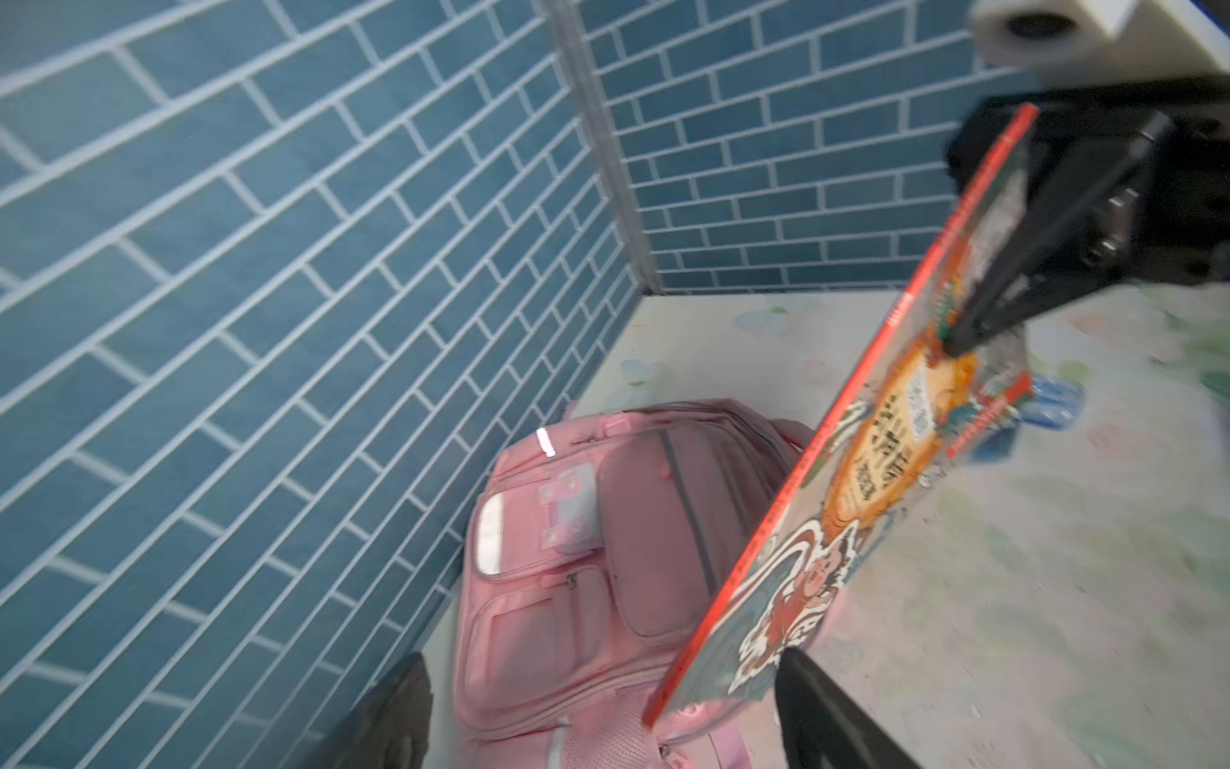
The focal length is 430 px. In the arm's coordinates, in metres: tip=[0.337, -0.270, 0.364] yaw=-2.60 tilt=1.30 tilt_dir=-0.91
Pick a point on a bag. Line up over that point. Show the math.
Bag: pixel (621, 505)
Spot straight below the gripper: below the image
Offset right in the image ≈ -0.087 m
Offset up in the image ≈ 0.260 m
Image right, in the arm's axes = (cos(yaw), sin(yaw)) = (cos(-2.60), sin(-2.60)) = (-0.857, -0.516)
Image up, in the arm's axes = (-sin(yaw), cos(yaw)) = (0.516, -0.857)
Move = offset right × image right + offset up × image up = -0.087 × (-0.857, -0.516) + 0.260 × (0.516, -0.857) = (0.209, -0.178) m
New position = tip + move = (0.337, -0.270) + (0.209, -0.178) = (0.546, -0.448) m
Distance to move = √(0.209² + (-0.178)²) = 0.275 m
Lined up before moving (within 0.02 m)? 0.275 ≥ 0.02, so no
